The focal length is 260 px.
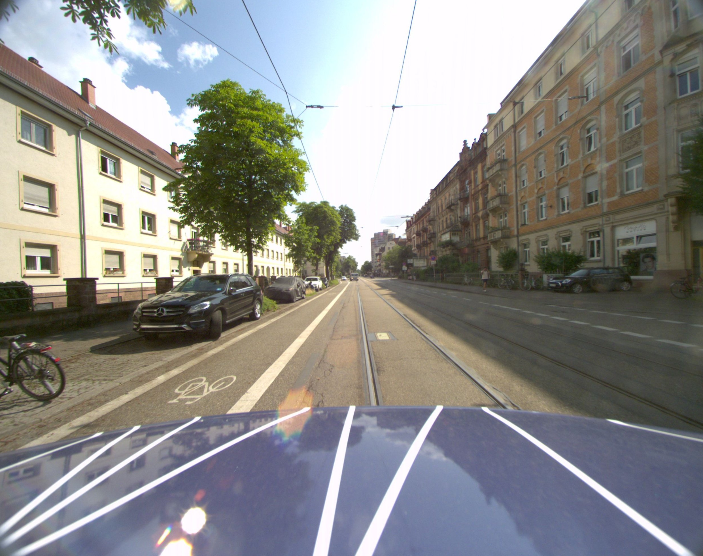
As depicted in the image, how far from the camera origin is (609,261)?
683 inches

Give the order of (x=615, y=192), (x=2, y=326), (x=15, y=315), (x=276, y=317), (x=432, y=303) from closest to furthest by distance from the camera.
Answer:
(x=2, y=326), (x=15, y=315), (x=276, y=317), (x=432, y=303), (x=615, y=192)

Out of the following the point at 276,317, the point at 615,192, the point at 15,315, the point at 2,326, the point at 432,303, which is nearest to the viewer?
the point at 2,326

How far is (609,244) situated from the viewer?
1727 centimetres

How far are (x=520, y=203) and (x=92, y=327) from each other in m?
33.1

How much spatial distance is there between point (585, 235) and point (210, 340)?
25.1 m

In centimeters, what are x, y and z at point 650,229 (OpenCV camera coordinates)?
(1750, -280, 1497)

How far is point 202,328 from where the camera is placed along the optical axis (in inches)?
247

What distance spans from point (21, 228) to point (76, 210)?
2645mm

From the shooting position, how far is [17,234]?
1142cm

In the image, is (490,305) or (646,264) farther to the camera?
(646,264)

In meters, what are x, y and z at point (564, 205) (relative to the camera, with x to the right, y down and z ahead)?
(18.05, -6.12, 21.70)

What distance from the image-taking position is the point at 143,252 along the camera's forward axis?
710 inches

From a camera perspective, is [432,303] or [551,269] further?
[551,269]

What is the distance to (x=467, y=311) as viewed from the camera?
1041 cm

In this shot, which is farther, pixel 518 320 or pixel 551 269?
pixel 551 269

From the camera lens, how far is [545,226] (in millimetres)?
23322

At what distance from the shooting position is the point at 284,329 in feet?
28.1

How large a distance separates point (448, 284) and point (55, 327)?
2878 cm

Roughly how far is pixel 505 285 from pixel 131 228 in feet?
87.6

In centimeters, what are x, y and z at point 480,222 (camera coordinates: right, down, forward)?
(1775, -766, 3542)

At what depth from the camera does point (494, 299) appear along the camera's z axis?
14.3 meters

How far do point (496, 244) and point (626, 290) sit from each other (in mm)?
17430
